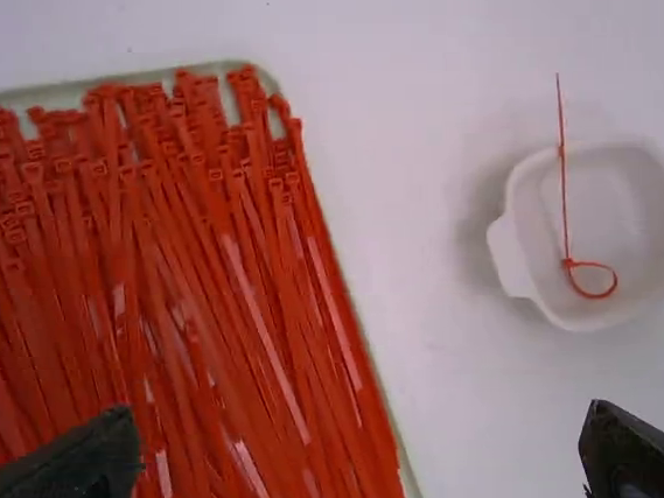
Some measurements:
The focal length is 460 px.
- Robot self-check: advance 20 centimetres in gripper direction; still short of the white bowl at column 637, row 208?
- yes
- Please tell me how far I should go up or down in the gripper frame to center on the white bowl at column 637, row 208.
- It's 6.7 centimetres down in the gripper's frame.
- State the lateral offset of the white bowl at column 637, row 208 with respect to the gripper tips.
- That's 25.9 centimetres to the right.
